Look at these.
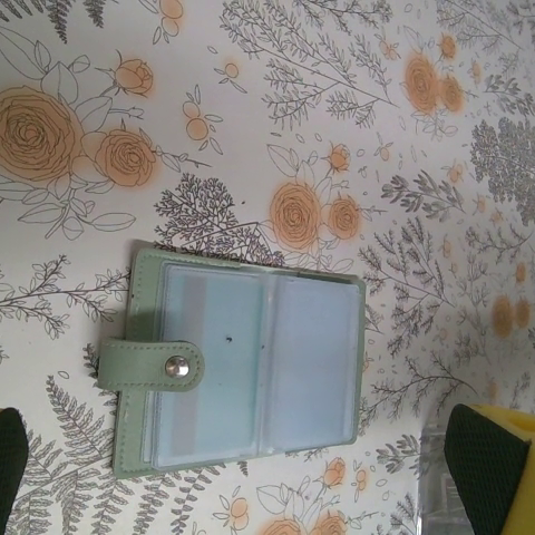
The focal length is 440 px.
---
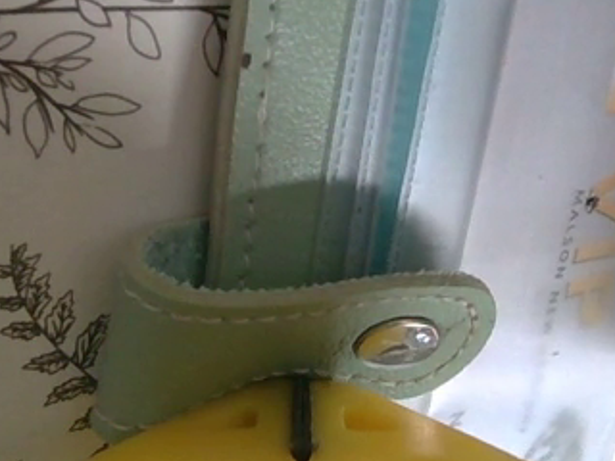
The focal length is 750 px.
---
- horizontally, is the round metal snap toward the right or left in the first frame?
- Left.
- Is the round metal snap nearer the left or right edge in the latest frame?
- Right.
